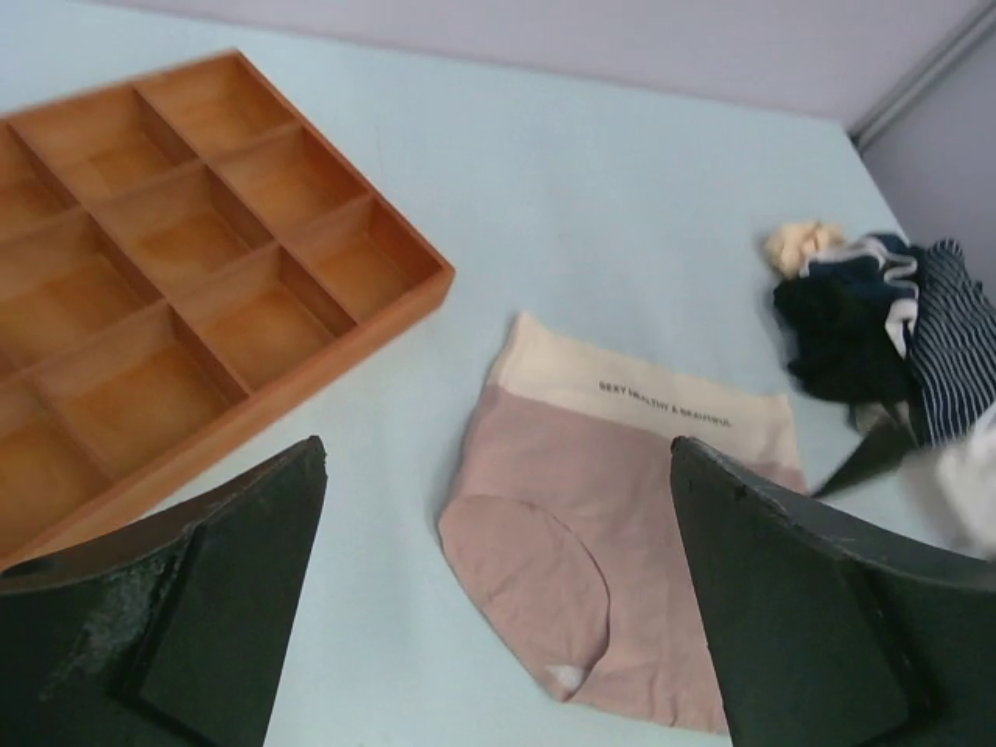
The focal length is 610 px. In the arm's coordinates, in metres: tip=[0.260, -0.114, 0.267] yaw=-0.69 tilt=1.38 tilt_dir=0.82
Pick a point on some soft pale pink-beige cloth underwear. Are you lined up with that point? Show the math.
Soft pale pink-beige cloth underwear: pixel (557, 525)
Where the gripper would land if it went straight down: (367, 601)
Offset right in the image ≈ 0.132 m
Offset up in the image ≈ 0.058 m
Image right, in the arm's axes = (cos(yaw), sin(yaw)) = (cos(-0.69), sin(-0.69)) = (0.771, -0.637)
Image up, in the arm's axes = (-sin(yaw), cos(yaw)) = (0.637, 0.771)
Move = offset right * image right + offset up * image up = 0.132 * (0.771, -0.637) + 0.058 * (0.637, 0.771) = (0.139, -0.039) m
Goal = tip + move = (0.260, -0.114) + (0.139, -0.039) = (0.399, -0.153) m
Length of the move = sqrt(0.139^2 + (-0.039)^2) = 0.144 m
Lined up (within 0.02 m)? 0.144 >= 0.02, so no
